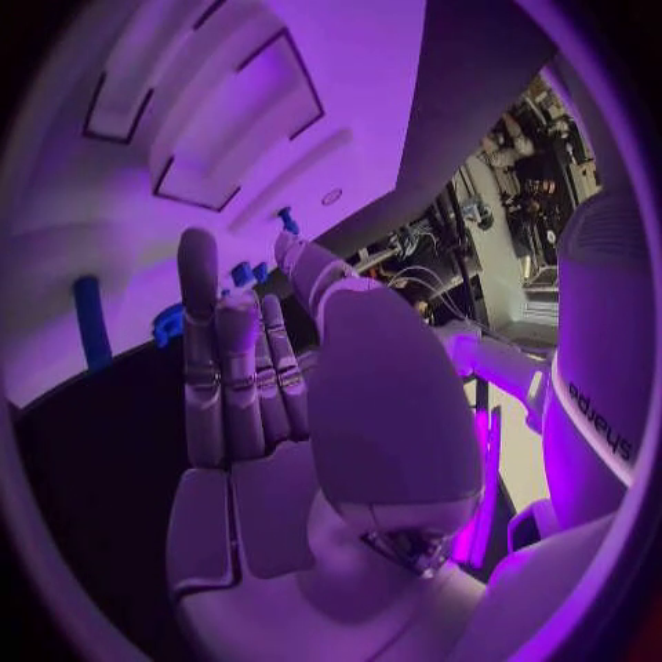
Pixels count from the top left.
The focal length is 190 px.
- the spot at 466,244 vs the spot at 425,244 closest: The spot at 466,244
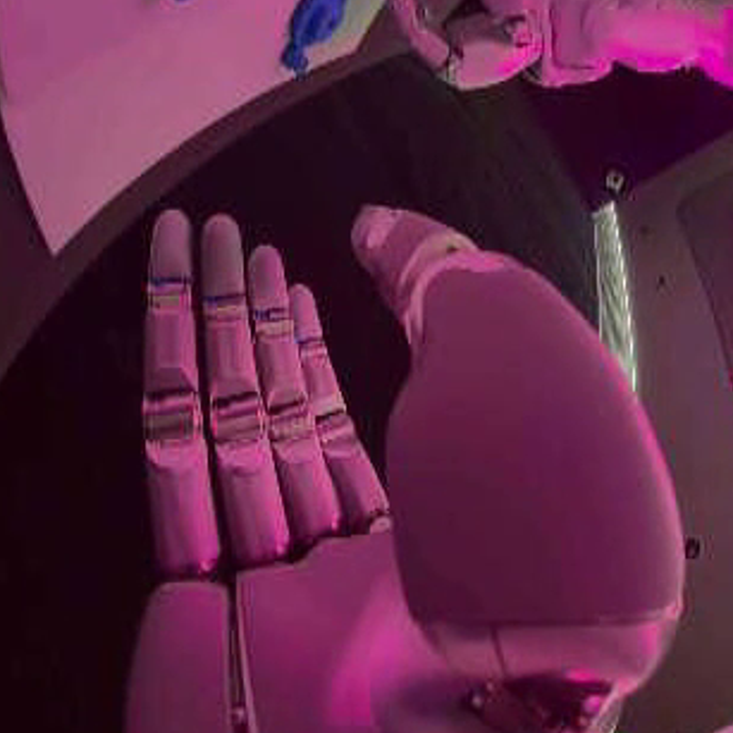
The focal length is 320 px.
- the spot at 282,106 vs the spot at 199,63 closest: The spot at 199,63
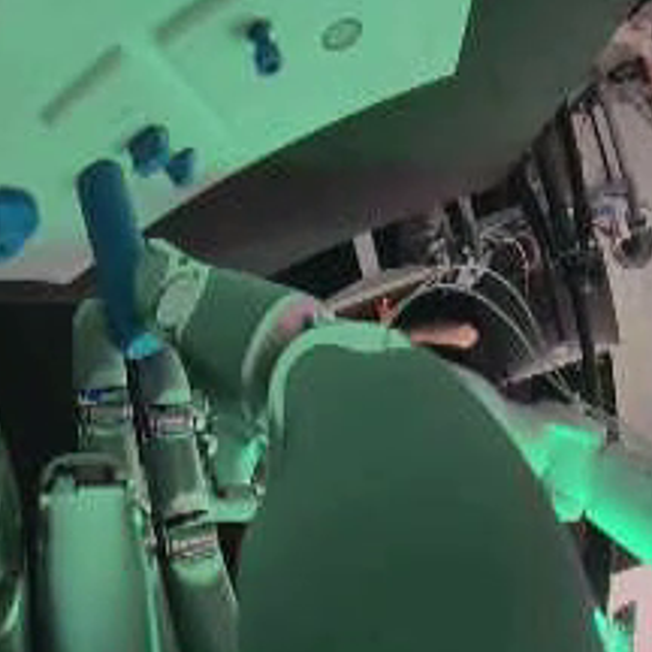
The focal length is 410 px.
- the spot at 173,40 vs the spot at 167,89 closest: The spot at 173,40
